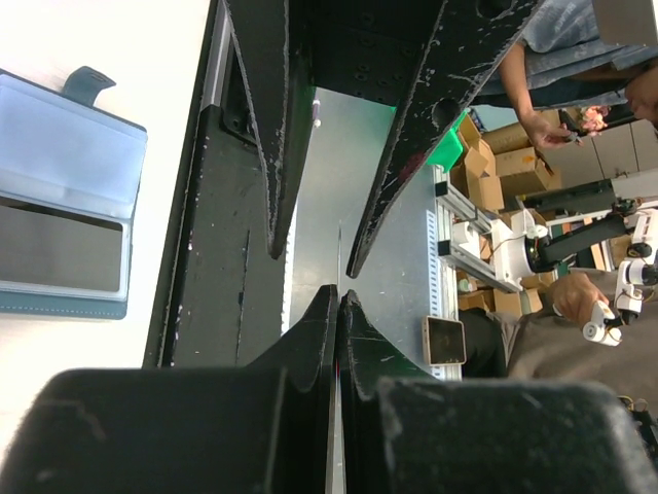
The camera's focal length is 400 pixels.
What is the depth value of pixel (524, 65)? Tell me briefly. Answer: Depth: 1.096 m.
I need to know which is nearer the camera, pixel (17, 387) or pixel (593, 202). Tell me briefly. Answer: Pixel (17, 387).
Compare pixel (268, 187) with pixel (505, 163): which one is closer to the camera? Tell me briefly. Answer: It's pixel (268, 187).
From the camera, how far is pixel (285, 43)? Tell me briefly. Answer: The camera is 0.112 m from pixel (285, 43).
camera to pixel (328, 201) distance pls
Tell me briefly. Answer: 0.530 m or so.
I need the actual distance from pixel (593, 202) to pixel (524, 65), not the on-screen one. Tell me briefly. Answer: They're about 4.629 m apart.
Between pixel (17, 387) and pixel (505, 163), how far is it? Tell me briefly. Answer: I'd say 4.849 m.
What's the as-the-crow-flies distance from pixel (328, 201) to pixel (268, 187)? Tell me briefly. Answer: About 0.386 m.
